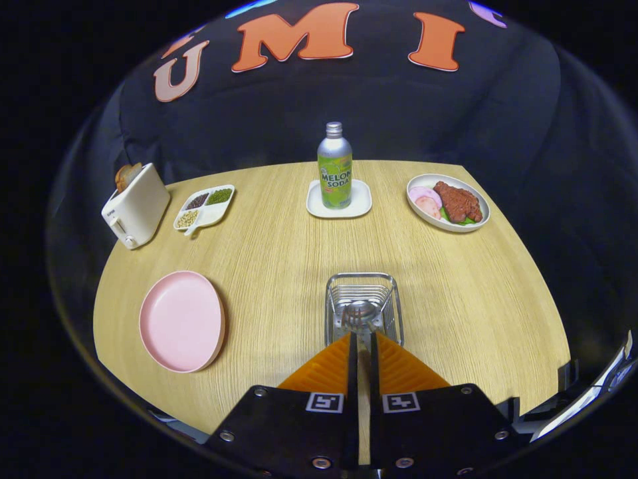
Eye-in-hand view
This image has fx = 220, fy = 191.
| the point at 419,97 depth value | 45 cm. |
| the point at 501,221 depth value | 37 cm. |
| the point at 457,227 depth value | 35 cm. |
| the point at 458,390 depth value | 5 cm. |
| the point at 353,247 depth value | 38 cm. |
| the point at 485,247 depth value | 33 cm. |
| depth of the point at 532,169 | 42 cm. |
